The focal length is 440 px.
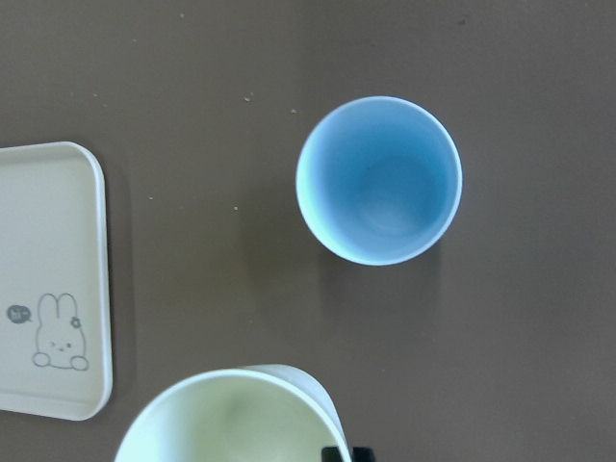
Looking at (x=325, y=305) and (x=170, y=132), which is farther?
(x=170, y=132)

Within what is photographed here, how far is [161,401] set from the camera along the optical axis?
193 millimetres

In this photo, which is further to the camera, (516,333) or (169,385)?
(169,385)

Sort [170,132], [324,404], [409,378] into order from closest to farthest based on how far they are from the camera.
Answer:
[324,404]
[409,378]
[170,132]

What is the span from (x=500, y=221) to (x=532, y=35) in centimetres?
11.0

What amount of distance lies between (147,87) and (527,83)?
0.265 metres

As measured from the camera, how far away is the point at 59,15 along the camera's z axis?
36.8 cm

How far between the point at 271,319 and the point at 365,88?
168mm

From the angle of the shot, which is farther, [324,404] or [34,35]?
[34,35]

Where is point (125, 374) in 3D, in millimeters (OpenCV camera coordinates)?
(-145, 115, 352)

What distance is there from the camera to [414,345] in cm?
28.1

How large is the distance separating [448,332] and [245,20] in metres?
0.251

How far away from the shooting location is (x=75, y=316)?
36.5 cm

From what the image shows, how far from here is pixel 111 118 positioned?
0.353m

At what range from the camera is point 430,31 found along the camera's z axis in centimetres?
27.5

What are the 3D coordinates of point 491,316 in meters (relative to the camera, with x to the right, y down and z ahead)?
(0.109, 0.052, 0.267)

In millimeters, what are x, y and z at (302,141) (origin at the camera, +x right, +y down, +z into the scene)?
(-4, -60, 303)

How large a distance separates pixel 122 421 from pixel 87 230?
15.5 cm

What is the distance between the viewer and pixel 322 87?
0.298 metres

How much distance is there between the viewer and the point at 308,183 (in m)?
0.221

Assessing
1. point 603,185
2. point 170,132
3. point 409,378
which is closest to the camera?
point 603,185

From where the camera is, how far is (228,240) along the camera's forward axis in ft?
1.054

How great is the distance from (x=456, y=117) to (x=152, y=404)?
8.95 inches
